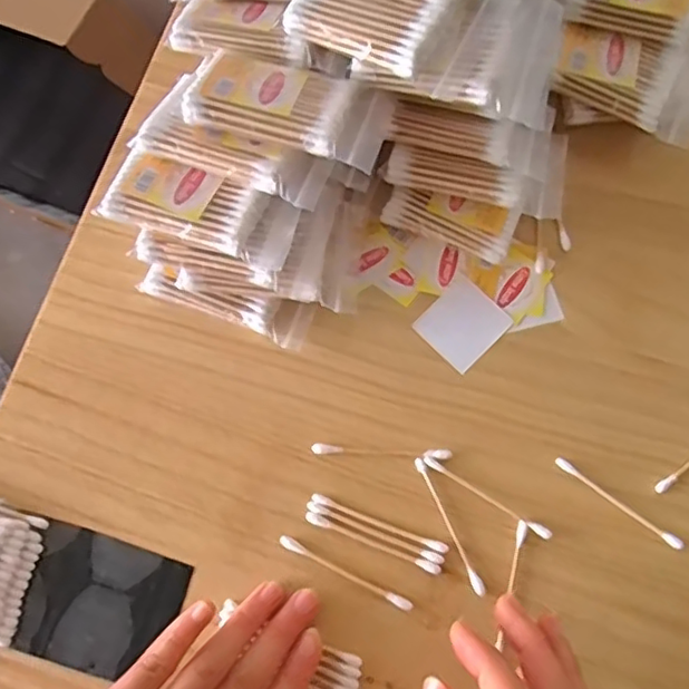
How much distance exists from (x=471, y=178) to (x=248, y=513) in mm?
211

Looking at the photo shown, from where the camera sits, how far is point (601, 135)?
1.288 feet

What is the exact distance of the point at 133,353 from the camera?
1.206ft

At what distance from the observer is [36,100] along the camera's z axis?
85.7cm

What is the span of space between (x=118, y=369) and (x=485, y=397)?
200 mm

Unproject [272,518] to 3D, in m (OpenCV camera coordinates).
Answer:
(-0.037, 0.089, 0.339)

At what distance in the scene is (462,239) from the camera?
36.6 cm

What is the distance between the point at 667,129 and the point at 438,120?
0.133 metres

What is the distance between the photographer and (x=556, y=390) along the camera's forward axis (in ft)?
1.162

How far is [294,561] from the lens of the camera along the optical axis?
0.330 m

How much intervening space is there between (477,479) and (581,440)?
0.059m

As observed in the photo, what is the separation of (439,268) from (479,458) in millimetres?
107

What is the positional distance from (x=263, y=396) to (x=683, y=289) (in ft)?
0.789

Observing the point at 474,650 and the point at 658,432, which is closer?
the point at 474,650

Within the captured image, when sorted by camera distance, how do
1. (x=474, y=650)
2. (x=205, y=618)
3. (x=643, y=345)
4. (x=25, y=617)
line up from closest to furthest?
(x=474, y=650) < (x=205, y=618) < (x=25, y=617) < (x=643, y=345)

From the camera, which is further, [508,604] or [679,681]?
[679,681]

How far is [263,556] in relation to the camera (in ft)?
1.088

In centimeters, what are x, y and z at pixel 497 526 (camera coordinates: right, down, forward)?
(7.7, 9.1, 33.3)

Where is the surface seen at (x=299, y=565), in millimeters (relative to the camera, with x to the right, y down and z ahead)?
(-22, 109, 329)

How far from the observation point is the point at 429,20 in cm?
30.6

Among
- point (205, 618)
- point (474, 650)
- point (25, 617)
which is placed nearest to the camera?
point (474, 650)

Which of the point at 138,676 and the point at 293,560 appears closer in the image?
the point at 138,676

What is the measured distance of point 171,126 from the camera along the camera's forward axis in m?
0.316
